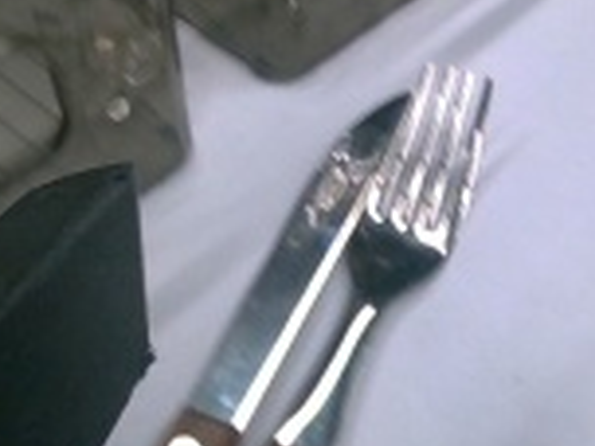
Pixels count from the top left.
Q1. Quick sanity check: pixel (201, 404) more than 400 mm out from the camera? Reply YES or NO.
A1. NO.

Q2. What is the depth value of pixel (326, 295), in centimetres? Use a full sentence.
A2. The distance between the lens and pixel (326, 295) is 19.8 cm.

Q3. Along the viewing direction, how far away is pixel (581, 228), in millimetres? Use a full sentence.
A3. The camera sees pixel (581, 228) at a depth of 210 mm.

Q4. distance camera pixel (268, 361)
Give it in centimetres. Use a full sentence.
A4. In this image, the depth of pixel (268, 361) is roughly 18.7 cm.

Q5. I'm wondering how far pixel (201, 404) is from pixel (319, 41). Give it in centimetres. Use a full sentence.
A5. From pixel (319, 41) to pixel (201, 404) it is 11.0 cm.

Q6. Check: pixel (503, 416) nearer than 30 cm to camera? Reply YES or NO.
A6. YES.

